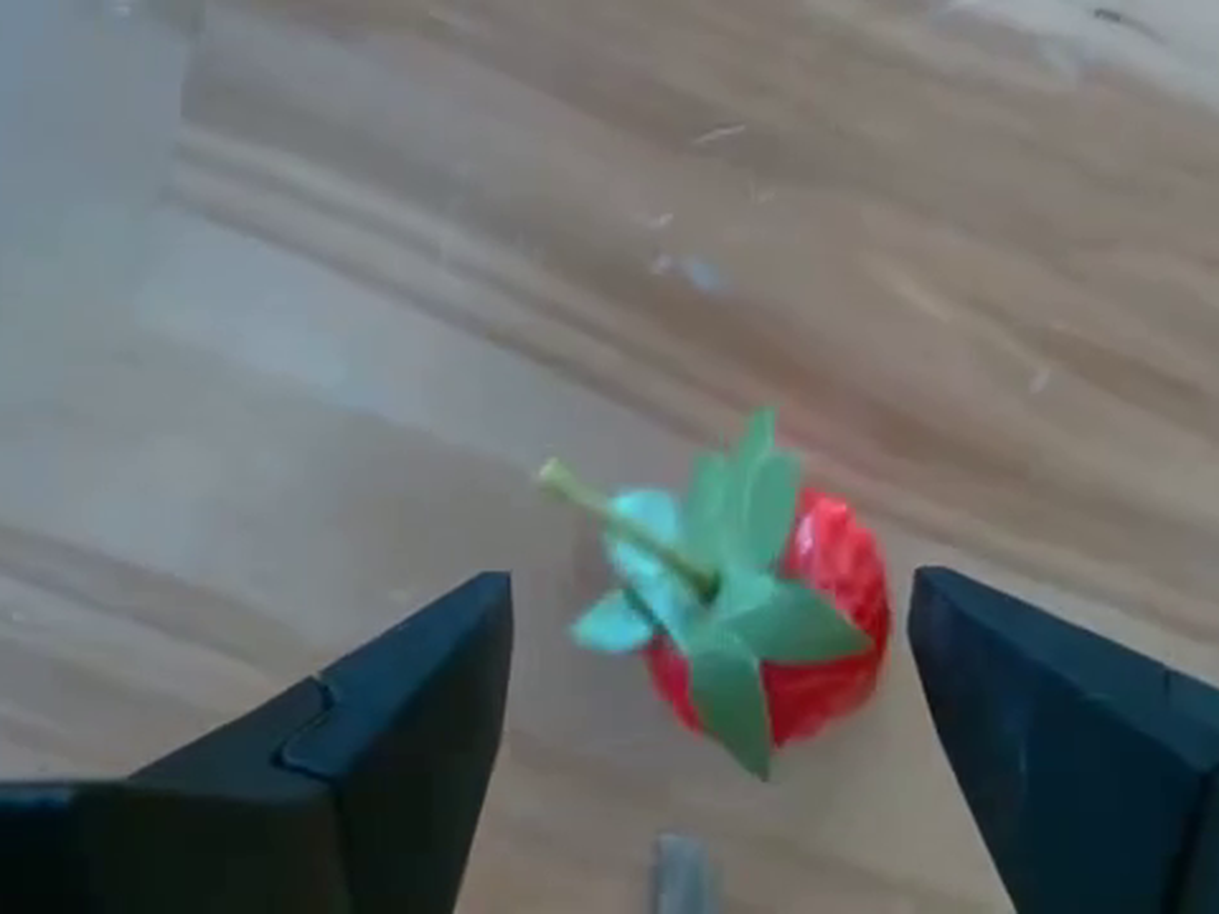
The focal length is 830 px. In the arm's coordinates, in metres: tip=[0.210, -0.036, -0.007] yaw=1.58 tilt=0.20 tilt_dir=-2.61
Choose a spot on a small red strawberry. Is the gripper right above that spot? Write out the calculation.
Small red strawberry: at (747, 608)
Spot straight below the gripper: (727, 595)
Gap right in the image ≈ 0.002 m
Gap up in the image ≈ 0.002 m
Image right, in the arm's axes = (cos(yaw), sin(yaw)) = (cos(1.58), sin(1.58)) = (-0.009, 1.000)
Image up, in the arm's axes = (-sin(yaw), cos(yaw)) = (-1.000, -0.009)
Move = gap right × image right + gap up × image up = 0.002 × (-0.009, 1.000) + 0.002 × (-1.000, -0.009) = (-0.002, 0.002) m
Target = tip + move = (0.210, -0.036) + (-0.002, 0.002) = (0.208, -0.034) m
Length of the move = √((-0.002)² + 0.002²) = 0.003 m
Lined up (within 0.02 m)? 0.003 < 0.02, so yes
